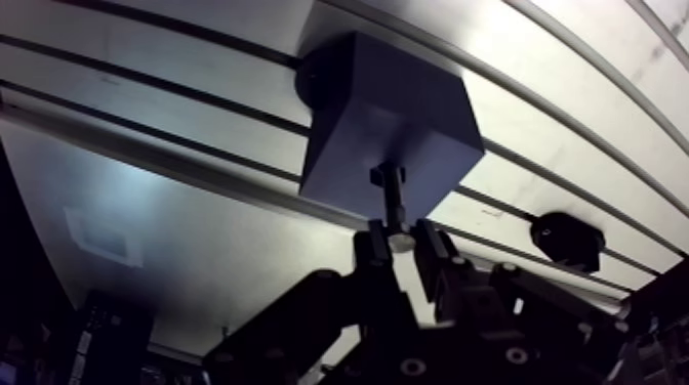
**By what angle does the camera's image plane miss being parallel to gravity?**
42 deg

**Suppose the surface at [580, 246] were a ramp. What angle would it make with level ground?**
61 deg

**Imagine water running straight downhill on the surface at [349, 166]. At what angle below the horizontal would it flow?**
0 deg

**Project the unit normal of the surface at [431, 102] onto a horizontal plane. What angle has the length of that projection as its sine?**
88 deg

